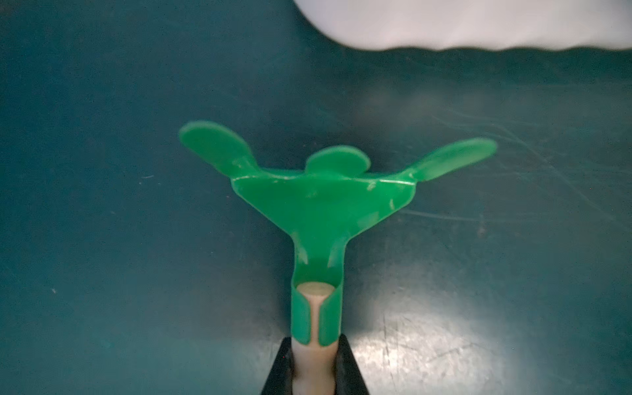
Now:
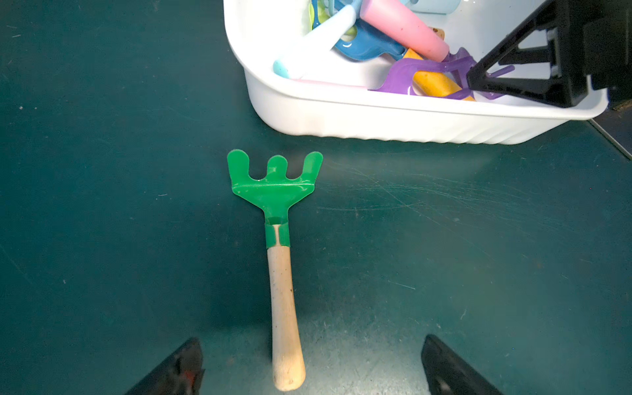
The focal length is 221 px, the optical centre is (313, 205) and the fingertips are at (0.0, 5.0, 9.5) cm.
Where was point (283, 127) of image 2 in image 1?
[350, 33]
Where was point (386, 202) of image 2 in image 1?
[559, 208]
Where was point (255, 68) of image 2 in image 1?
out of view
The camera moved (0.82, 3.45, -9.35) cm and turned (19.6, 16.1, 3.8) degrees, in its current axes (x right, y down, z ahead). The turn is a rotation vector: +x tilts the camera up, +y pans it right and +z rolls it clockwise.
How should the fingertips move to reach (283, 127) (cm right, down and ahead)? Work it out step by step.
Same point in image 1: (350, 33)
Lens distortion: small
Without the rotation = (350, 33) rotated by (-19.6, -16.1, -3.8) degrees = (279, 132)
Shift in y = 132 - 127 = 5 px, too small to triangulate
Estimated depth ≈ 17.9 cm
Right of the camera ≈ -2.4 cm
Down from the camera ≈ -6.0 cm
From the fingertips = (right, down, depth) - fingertips = (-2.4, -6.0, 17.9) - (0.0, 5.0, 9.5) = (-2.4, -11.0, 8.4) cm
Between the fingers? no
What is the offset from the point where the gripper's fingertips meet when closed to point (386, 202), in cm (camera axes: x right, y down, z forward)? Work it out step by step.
Same point in image 1: (559, 208)
Lens distortion: small
Without the rotation = (559, 208) rotated by (-19.6, -16.1, -3.8) degrees = (460, 266)
Shift in x = 460 - 386 = 74 px
Pixels from centre = 460 - 313 = 147 px
Depth = (focal length × move right - pixels from centre × move ahead) / shift = (221 × 0.82 - 147 × (-9.35)) / 74 = (181.22 - (-1374.45)) / 74 = 1555.67 / 74 = 21.0 cm
Right of the camera = (x - centre x) × depth / focal length = (386 - 313) × 21.0 / 221 = 6.9 cm
Down from the camera = (y - centre y) × depth / focal length = (202 - 205) × 21.0 / 221 = -0.3 cm
From the fingertips = (right, down, depth) - fingertips = (6.9, -0.3, 21.0) - (0.0, 5.0, 9.5) = (6.9, -5.3, 11.5) cm
Between the fingers? no
